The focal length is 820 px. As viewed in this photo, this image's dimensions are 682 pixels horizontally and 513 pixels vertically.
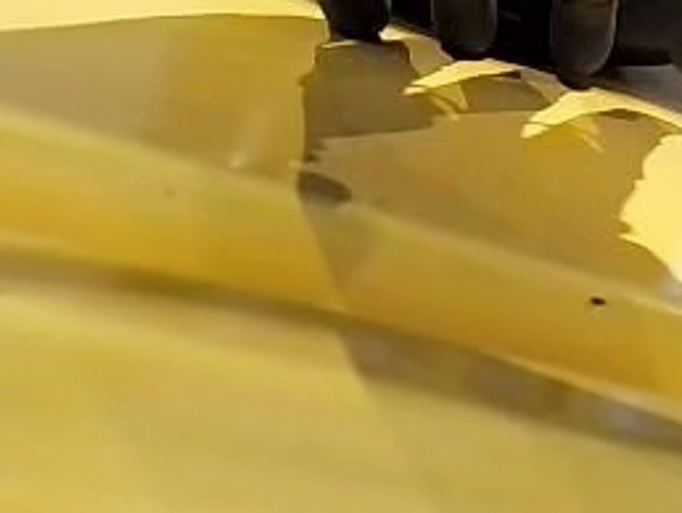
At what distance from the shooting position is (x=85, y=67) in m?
0.085

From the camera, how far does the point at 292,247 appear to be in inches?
2.59

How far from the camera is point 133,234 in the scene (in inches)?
2.52

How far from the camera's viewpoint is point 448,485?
59 millimetres

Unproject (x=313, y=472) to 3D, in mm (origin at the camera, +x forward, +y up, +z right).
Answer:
(59, -15, -2)

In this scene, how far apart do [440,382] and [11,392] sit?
0.027m

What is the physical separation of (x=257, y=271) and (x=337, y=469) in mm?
16

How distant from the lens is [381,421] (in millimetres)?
58

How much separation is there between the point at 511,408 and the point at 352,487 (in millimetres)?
12

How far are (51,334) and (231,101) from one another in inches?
1.52

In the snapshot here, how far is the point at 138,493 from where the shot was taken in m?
0.059

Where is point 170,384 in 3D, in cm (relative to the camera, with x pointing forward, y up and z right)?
(5.7, -0.8, -1.1)

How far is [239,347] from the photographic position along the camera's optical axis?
0.184ft

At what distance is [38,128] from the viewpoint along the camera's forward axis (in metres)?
0.066

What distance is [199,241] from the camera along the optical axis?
2.55 inches

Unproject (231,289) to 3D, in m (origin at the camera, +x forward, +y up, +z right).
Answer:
(0.060, -0.002, -0.007)
